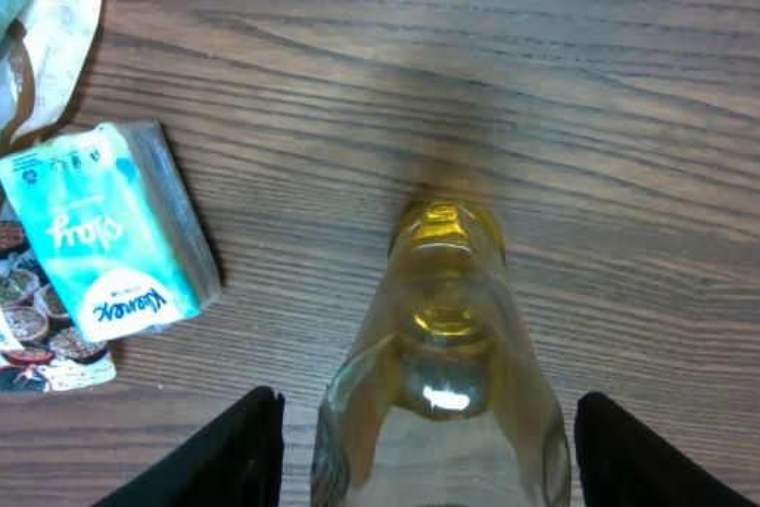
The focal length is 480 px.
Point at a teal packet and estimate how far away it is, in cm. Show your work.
Position in the image: (95, 187)
Edge pixels: (72, 135), (150, 330)
Apparent size = √((150 − 72)² + (330 − 135)²) = 210 px
True size ≈ 7.5 cm
Distance from the camera = focal length × true size / apparent size = 480 × 7.5 / 210 = 17.1 cm
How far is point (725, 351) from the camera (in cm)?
20.6
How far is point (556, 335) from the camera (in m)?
0.206
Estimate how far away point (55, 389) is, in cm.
19.9
